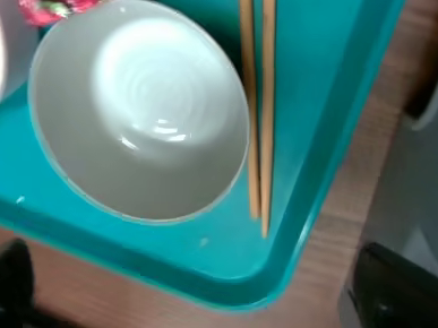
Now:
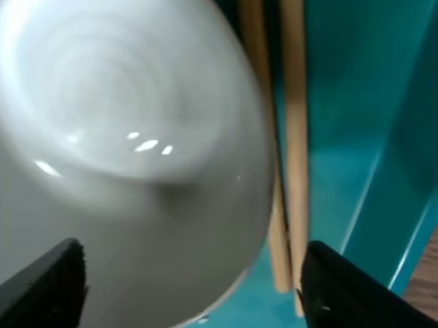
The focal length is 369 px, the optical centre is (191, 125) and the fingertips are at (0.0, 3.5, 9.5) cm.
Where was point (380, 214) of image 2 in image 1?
[309, 173]
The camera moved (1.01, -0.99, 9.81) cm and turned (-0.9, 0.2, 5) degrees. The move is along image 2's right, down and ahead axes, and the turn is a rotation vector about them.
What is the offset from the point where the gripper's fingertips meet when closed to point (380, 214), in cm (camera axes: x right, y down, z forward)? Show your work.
In image 1: (309, 173)
Lens distortion: small
Corrected for the turn = (309, 173) rotated by (0.9, -0.2, -5) degrees = (311, 157)
Parallax in x = 311 − 380 = -69 px
Pixels from centre = 311 − 191 = 120 px
Depth = (focal length × move right − pixels from centre × move ahead) / parallax = (369 × 1.01 − 120 × 9.81) / (-69) = (372.69 − 1177.2) / (-69) = -804.51 / (-69) = 11.7 cm
Right of the camera = (x − centre x) × depth / focal length = (380 − 191) × 11.7 / 369 = 6.0 cm
Down from the camera = (y − centre y) × depth / focal length = (214 − 125) × 11.7 / 369 = 2.8 cm
Offset = (right, down, depth) − fingertips = (6.0, 2.8, 11.7) − (0.0, 3.5, 9.5) = (6.0, -0.7, 2.2) cm
Between the fingers? no
